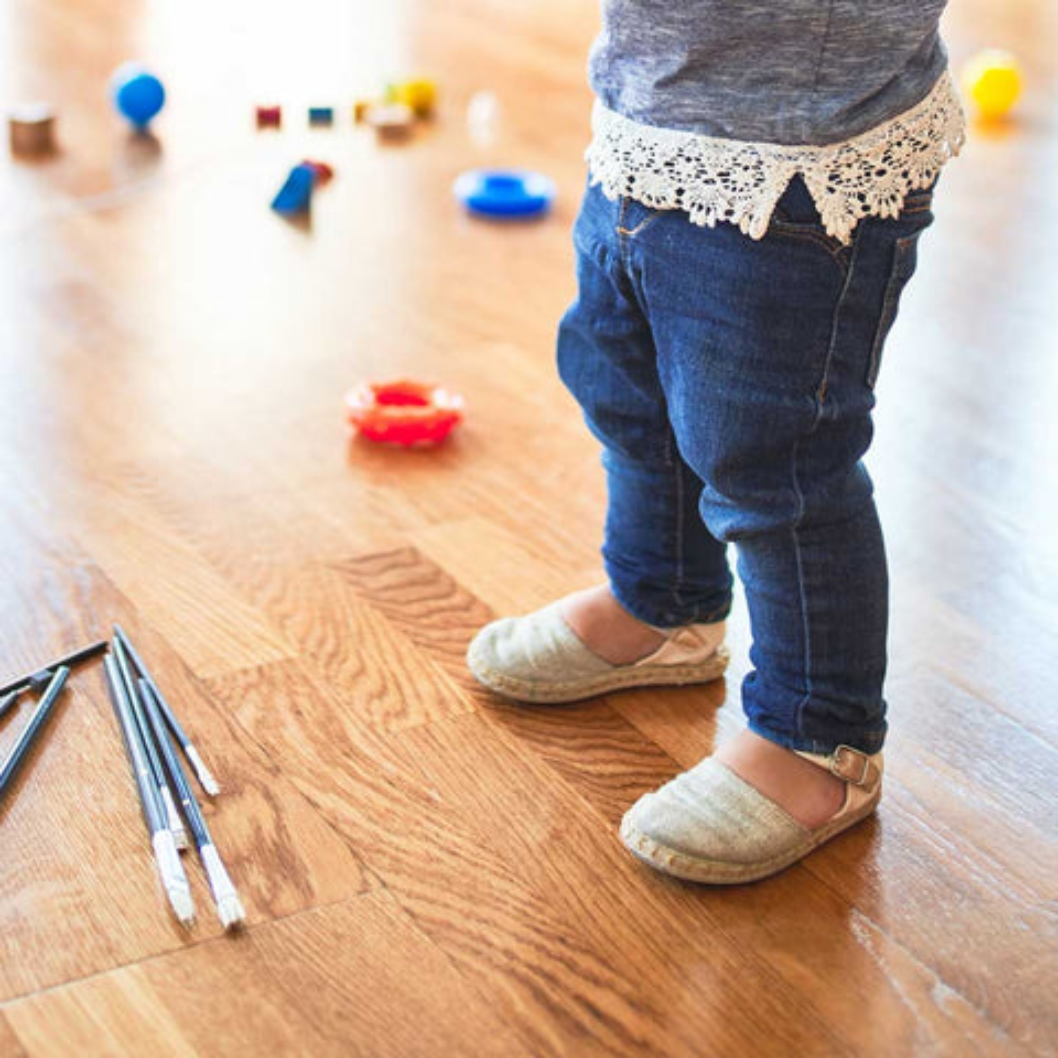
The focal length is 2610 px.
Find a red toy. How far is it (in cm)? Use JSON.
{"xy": [404, 411], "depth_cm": 168.3}
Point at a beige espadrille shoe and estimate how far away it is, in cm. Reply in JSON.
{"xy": [739, 821], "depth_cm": 126.0}
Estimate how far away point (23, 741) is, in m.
1.31
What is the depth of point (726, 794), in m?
1.27
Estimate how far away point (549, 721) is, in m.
1.38
